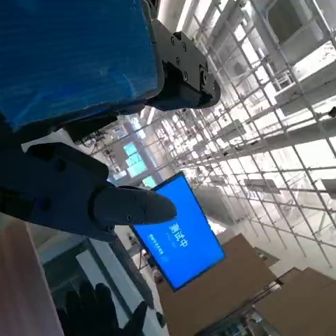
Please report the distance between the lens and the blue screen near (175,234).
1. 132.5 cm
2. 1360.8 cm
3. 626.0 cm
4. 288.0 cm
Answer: 1.
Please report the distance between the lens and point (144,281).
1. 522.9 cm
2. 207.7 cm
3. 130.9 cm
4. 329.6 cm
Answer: 3.
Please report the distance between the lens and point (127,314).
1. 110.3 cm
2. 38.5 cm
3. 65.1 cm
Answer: 1.
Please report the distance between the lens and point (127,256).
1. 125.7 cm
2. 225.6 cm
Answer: 1.
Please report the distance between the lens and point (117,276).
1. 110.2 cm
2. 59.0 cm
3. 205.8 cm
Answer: 1.
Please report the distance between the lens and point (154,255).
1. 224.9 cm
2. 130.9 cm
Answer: 2.
